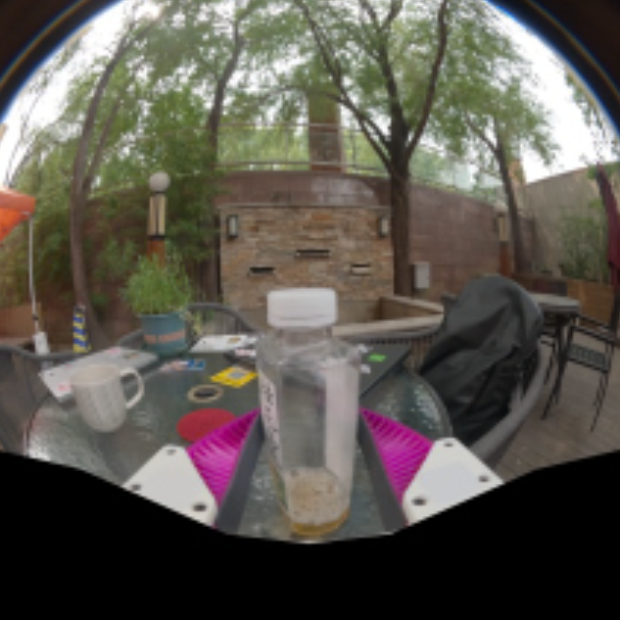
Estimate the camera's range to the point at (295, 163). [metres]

3.320 metres

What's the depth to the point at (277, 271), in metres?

3.355 metres

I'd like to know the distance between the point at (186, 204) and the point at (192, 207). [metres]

0.086 metres

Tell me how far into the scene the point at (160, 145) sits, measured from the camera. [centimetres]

234.0 centimetres

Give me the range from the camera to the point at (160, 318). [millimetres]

573 millimetres

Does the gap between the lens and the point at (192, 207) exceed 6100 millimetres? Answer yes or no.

No

